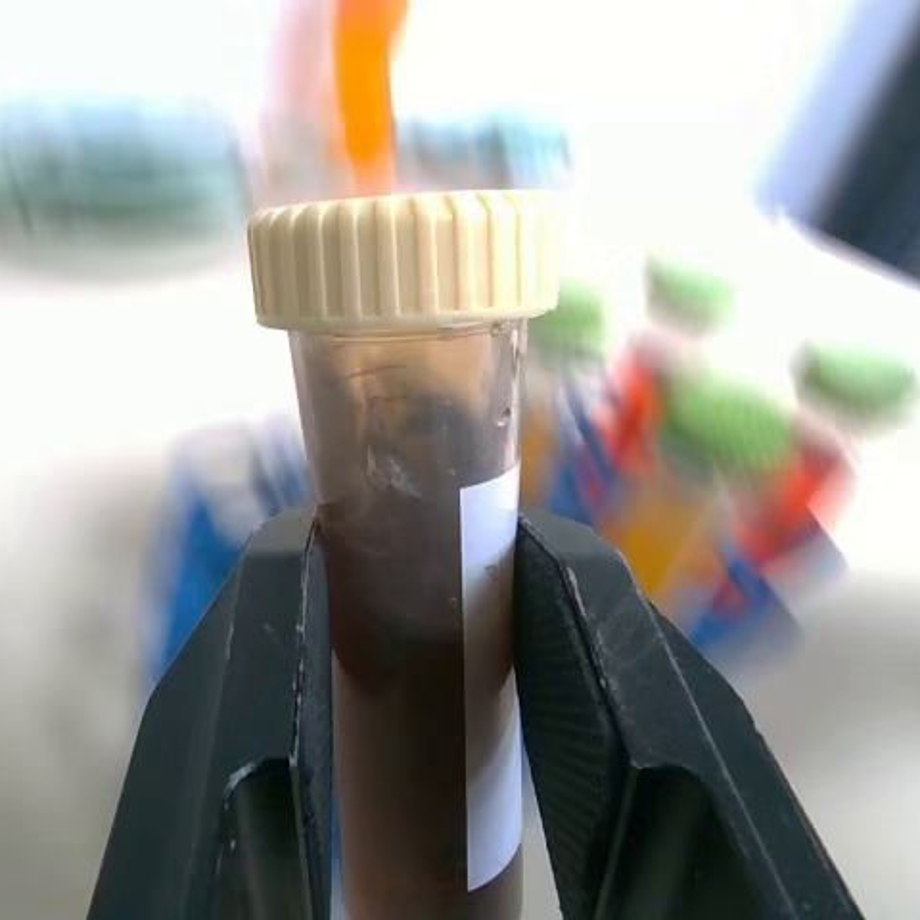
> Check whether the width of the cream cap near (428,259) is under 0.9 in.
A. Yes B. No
A.
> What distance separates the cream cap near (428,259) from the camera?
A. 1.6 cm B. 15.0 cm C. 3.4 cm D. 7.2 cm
D.
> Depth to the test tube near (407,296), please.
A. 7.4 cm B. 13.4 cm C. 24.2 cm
A.
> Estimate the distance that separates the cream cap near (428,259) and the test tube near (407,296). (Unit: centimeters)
0.4 cm.
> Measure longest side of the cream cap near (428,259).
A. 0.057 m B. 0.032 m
B.
